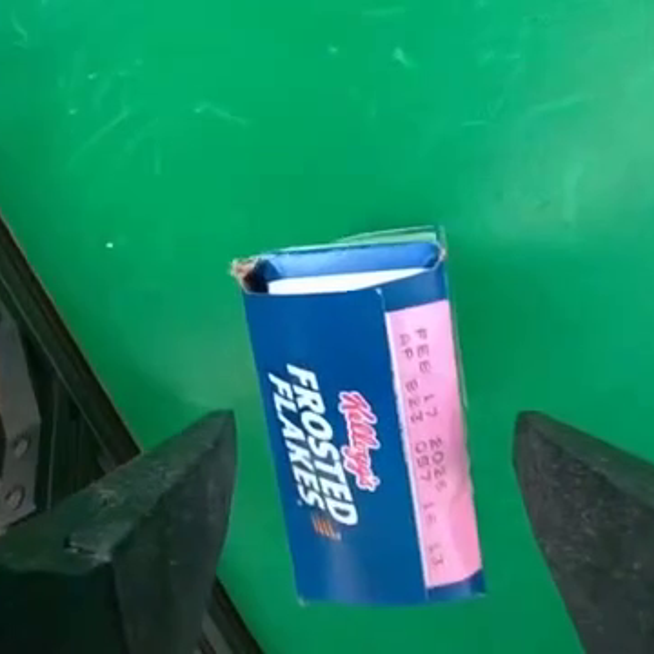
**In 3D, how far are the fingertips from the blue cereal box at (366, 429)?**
approximately 0.003 metres

